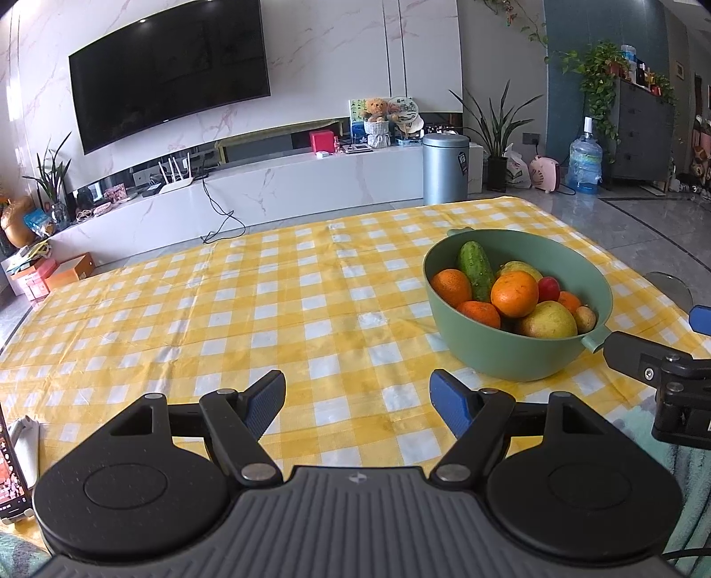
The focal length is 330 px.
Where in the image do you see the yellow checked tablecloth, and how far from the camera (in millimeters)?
(267, 303), 429 millimeters

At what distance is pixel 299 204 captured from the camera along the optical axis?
1.757 metres

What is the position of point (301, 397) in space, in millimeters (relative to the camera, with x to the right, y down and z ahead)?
(-52, 94, 298)

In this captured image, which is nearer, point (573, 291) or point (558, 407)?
point (558, 407)

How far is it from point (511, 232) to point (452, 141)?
135.3cm

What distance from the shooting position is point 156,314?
43.1cm

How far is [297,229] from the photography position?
2.037 feet

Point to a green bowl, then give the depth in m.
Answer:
(507,356), 0.244 m

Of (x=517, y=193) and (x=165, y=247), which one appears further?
(x=517, y=193)

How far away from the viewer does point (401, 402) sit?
0.935 ft

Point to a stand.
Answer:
[28, 449]

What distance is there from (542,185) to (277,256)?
2.123 meters

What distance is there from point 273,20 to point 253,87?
17.55 inches

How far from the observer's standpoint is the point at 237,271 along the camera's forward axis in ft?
1.668

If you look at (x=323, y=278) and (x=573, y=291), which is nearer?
(x=573, y=291)

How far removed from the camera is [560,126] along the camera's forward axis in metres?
2.003

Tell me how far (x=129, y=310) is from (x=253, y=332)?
0.255 metres

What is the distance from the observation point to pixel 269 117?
65.84 inches

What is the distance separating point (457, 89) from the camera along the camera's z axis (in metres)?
1.769

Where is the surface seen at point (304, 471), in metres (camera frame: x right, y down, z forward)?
(-0.011, 0.035, 0.060)
